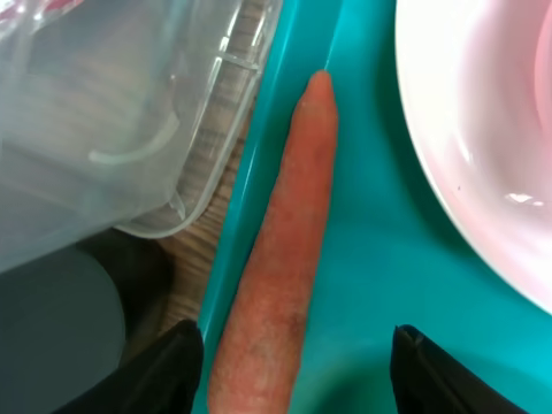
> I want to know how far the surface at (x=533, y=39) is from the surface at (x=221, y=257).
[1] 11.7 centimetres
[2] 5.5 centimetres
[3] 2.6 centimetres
[1]
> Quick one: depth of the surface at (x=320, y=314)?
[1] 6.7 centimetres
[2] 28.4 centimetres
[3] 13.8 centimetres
[3]
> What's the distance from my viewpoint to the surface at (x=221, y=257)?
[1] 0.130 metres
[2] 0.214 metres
[1]
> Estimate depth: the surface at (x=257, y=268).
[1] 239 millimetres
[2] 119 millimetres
[2]
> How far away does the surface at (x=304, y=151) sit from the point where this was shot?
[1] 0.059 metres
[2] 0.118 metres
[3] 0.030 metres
[2]
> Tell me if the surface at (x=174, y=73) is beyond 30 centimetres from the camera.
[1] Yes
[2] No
[2]
